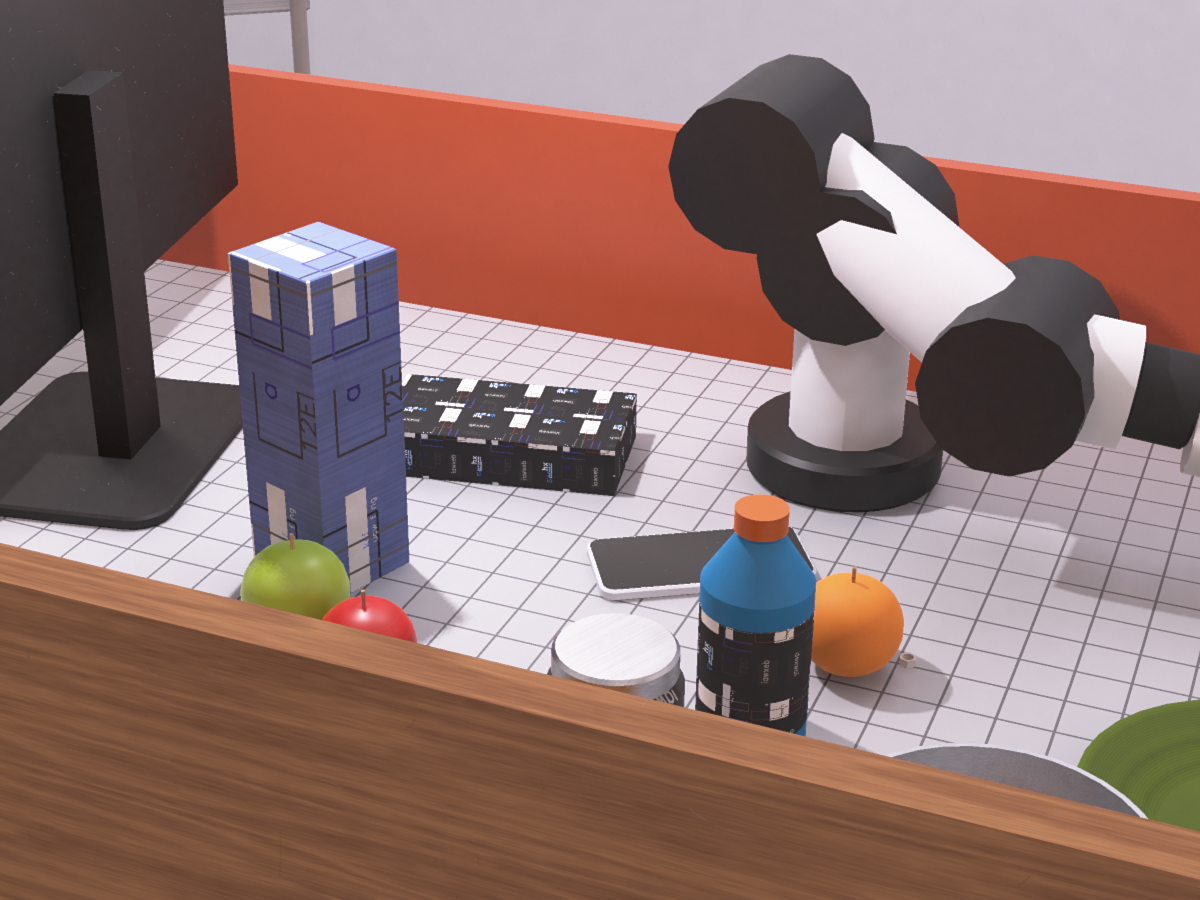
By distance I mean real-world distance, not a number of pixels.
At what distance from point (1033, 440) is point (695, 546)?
0.767ft

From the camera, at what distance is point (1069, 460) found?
1420 millimetres

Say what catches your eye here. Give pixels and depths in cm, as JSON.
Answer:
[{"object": "bottle", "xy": [756, 622], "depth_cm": 104.1}]

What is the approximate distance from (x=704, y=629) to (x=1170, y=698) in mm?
298

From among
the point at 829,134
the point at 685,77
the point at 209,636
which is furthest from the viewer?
the point at 685,77

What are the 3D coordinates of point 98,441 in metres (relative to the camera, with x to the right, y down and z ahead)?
(-0.362, -0.006, 1.384)

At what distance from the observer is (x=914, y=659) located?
117.2 cm

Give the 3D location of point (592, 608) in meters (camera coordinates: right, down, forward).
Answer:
(-0.005, 0.102, 1.231)

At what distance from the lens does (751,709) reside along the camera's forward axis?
41.99 inches

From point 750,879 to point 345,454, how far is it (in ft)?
2.273

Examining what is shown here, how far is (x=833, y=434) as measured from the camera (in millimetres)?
1351

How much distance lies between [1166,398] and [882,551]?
0.702ft

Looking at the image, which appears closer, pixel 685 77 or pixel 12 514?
pixel 12 514

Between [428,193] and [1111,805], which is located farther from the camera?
[428,193]

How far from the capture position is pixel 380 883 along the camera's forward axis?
606mm

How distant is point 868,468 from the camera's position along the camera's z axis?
4.367ft

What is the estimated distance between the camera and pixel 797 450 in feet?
4.442

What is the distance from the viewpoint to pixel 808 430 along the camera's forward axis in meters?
1.362
